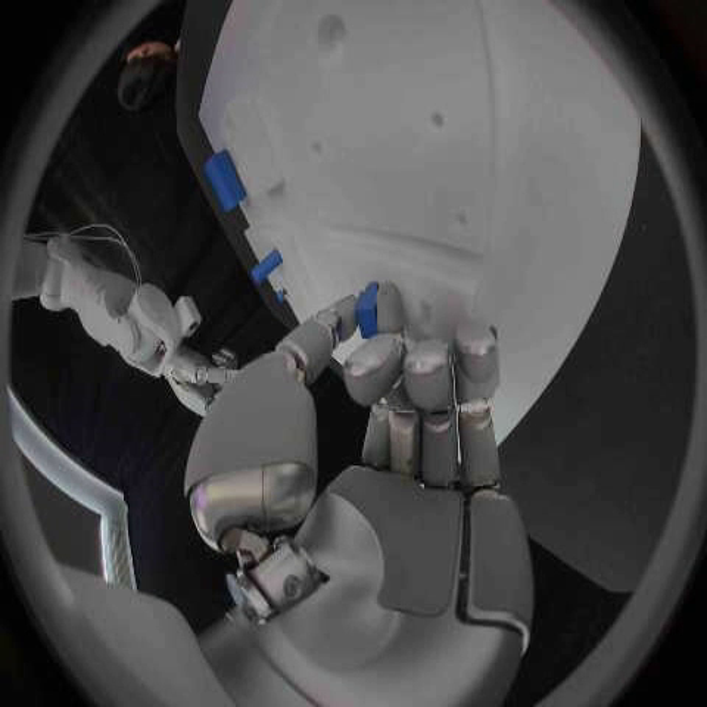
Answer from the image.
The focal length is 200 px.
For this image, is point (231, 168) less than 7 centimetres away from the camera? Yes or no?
No.
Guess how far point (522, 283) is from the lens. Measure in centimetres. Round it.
7 centimetres.
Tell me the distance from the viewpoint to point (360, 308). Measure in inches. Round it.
5 inches.
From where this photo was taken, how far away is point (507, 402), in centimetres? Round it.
12 centimetres.
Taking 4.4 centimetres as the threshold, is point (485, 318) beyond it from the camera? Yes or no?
Yes.
